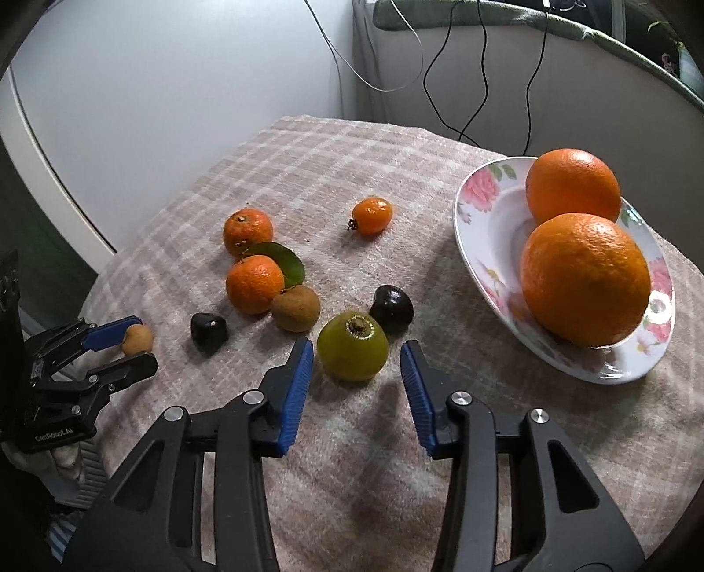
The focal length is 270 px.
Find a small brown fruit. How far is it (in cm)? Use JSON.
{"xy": [297, 306], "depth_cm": 14.0}
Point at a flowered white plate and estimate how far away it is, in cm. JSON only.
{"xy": [495, 223], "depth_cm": 15.8}
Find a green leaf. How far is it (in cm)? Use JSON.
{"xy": [289, 263], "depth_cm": 17.4}
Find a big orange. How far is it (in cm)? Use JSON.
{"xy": [585, 276], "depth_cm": 7.4}
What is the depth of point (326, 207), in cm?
21.8
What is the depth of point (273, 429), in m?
0.066
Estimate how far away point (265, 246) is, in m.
0.177
